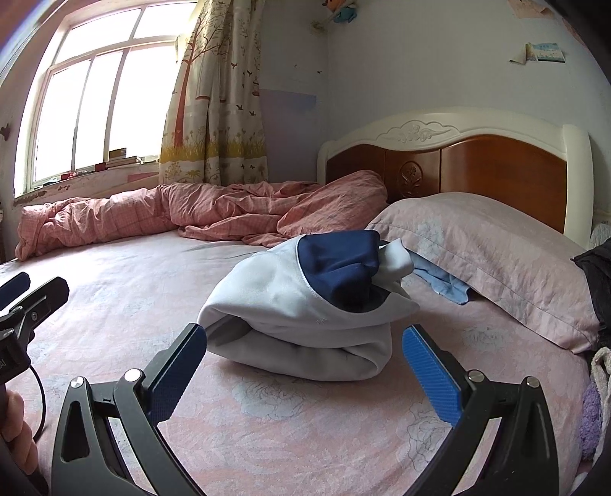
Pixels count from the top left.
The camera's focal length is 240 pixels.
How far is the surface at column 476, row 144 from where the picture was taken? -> Approx. 22.4 inches
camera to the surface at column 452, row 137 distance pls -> Approx. 25.7 inches
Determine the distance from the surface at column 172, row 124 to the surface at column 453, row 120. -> Approx. 50.3 inches
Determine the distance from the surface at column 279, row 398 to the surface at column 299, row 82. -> Approx. 65.7 inches
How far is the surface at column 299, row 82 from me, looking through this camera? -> Approx. 48.8 inches
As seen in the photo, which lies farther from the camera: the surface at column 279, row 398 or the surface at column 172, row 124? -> The surface at column 172, row 124
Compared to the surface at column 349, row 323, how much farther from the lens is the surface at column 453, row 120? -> Approx. 17.5 inches
